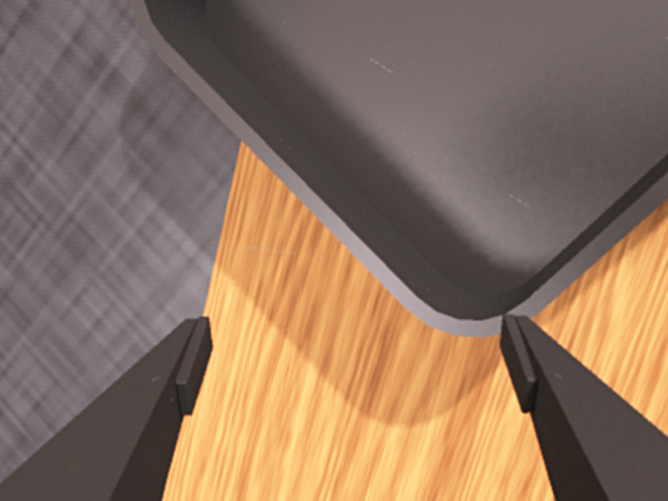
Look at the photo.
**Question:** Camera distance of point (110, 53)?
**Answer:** 11.5 inches

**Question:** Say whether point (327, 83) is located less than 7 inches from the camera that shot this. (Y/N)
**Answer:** N

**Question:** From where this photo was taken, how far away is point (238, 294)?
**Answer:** 11.3 inches

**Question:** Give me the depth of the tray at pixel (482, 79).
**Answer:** 9.5 inches

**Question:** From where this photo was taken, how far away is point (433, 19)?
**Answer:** 9.6 inches

